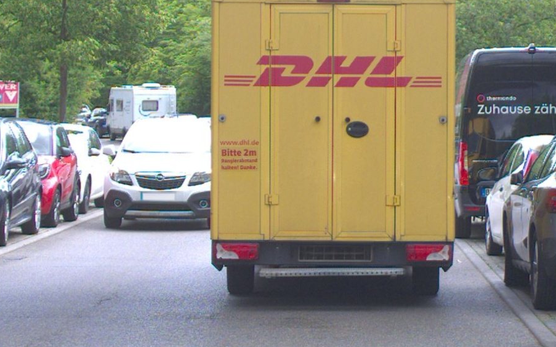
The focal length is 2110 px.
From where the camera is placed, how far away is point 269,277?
58.0ft

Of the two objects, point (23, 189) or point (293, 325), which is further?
point (23, 189)

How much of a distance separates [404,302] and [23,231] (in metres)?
8.68

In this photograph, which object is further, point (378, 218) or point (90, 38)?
point (90, 38)

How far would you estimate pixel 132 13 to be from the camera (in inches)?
1585

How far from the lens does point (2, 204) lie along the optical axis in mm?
25971

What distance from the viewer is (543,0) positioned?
51299 mm

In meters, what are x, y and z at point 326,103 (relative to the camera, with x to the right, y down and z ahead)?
(0.40, -0.59, 17.57)

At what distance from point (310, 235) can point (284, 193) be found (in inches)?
16.2

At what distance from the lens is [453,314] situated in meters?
17.8

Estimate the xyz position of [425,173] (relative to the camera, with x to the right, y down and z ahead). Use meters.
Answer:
(1.23, 0.00, 17.56)

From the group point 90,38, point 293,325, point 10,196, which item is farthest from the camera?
point 90,38

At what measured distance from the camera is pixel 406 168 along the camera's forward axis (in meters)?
17.6

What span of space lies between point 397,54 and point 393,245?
1584 millimetres

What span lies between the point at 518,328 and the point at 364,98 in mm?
2441

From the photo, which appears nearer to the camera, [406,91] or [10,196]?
[406,91]

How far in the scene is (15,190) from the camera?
26.2 m

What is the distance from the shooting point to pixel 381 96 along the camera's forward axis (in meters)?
17.6

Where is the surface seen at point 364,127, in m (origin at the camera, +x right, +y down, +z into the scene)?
(0.72, -0.38, 17.52)

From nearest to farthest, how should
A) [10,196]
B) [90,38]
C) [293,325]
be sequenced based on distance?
[293,325]
[10,196]
[90,38]

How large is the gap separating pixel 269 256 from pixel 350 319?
91 cm

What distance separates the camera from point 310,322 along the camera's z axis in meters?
16.9

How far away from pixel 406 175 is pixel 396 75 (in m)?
0.84
